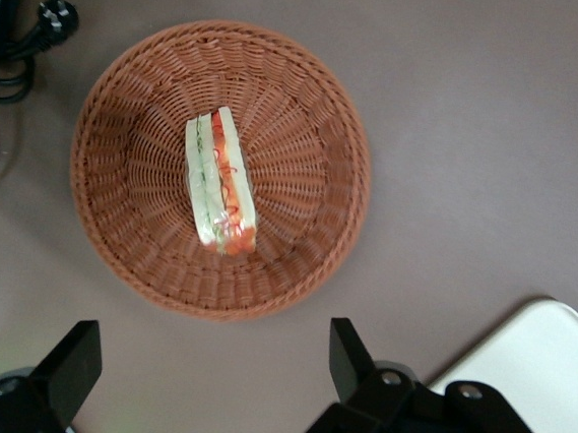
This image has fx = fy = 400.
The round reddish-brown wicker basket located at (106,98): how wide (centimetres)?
My estimate is 28.8 cm.
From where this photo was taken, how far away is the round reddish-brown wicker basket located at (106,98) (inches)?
The camera is 14.6 in from the round reddish-brown wicker basket located at (106,98).
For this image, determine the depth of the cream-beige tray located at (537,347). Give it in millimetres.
It's roughly 435 mm from the lens.
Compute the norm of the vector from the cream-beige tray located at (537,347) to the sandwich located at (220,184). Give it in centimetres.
roughly 39.8 cm
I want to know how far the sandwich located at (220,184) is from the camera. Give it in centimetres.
Roughly 33.2 cm.
